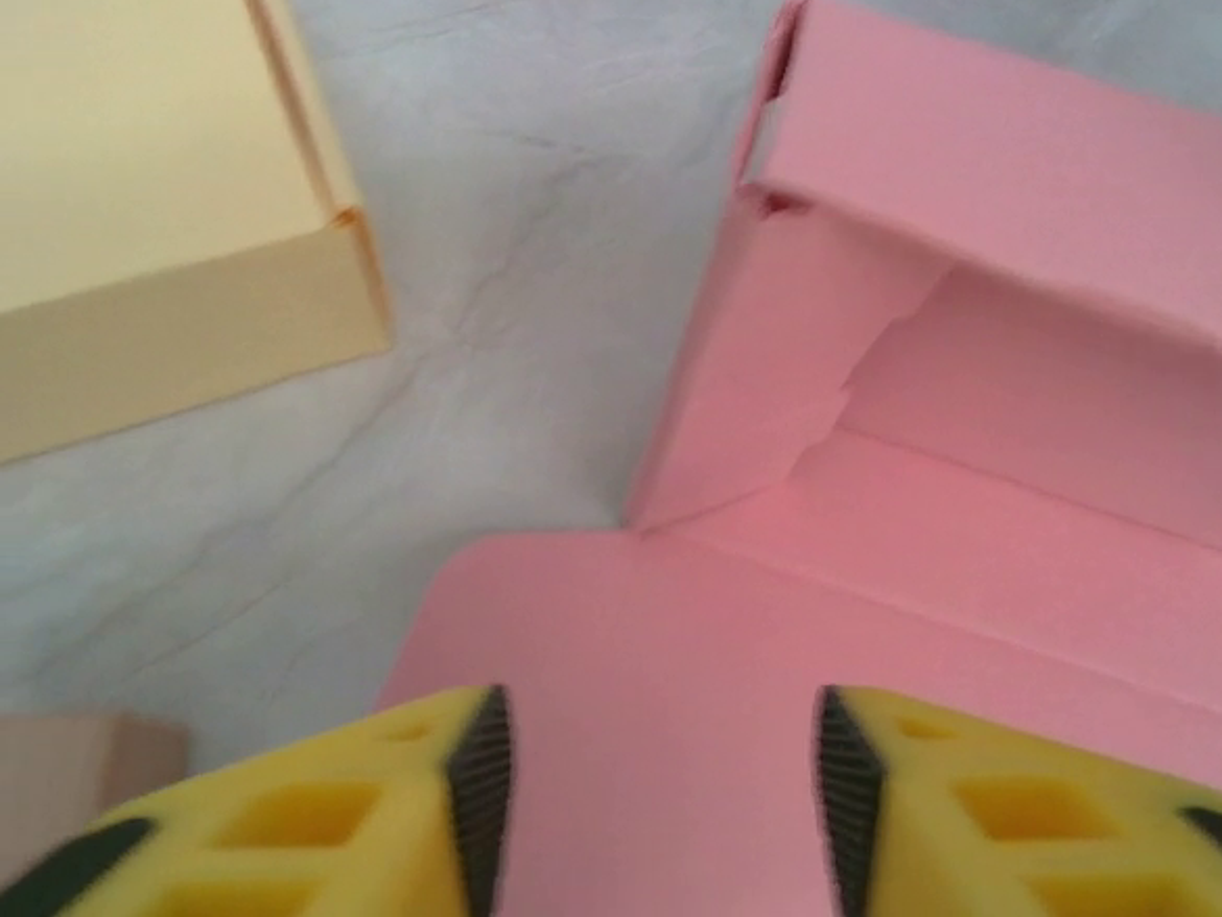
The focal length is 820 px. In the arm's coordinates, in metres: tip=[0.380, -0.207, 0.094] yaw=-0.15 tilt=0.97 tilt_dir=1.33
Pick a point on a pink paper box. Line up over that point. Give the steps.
Pink paper box: pixel (1003, 606)
Where the gripper would land: (607, 793)
Offset right in the picture ≈ 0.088 m
Offset up in the picture ≈ 0.039 m
Picture right, in the arm's axes = (cos(yaw), sin(yaw)) = (cos(-0.15), sin(-0.15)) = (0.989, -0.149)
Picture up, in the arm's axes = (-sin(yaw), cos(yaw)) = (0.149, 0.989)
Move = offset right * picture right + offset up * picture up = 0.088 * (0.989, -0.149) + 0.039 * (0.149, 0.989) = (0.093, 0.025) m
New position = tip + move = (0.380, -0.207) + (0.093, 0.025) = (0.473, -0.182) m
Distance to move = sqrt(0.093^2 + 0.025^2) = 0.096 m
Lined up before moving (within 0.02 m)? 0.096 >= 0.02, so no
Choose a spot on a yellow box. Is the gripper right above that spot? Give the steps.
Yellow box: pixel (147, 168)
Where the gripper would land: (607, 793)
Offset right in the picture ≈ -0.097 m
Offset up in the picture ≈ 0.107 m
Picture right, in the arm's axes = (cos(yaw), sin(yaw)) = (cos(-0.15), sin(-0.15)) = (0.989, -0.149)
Picture up, in the arm's axes = (-sin(yaw), cos(yaw)) = (0.149, 0.989)
Move = offset right * picture right + offset up * picture up = -0.097 * (0.989, -0.149) + 0.107 * (0.149, 0.989) = (-0.080, 0.120) m
New position = tip + move = (0.380, -0.207) + (-0.080, 0.120) = (0.300, -0.087) m
Distance to move = sqrt((-0.080)^2 + 0.120^2) = 0.144 m
Lined up (within 0.02 m)? 0.144 >= 0.02, so no
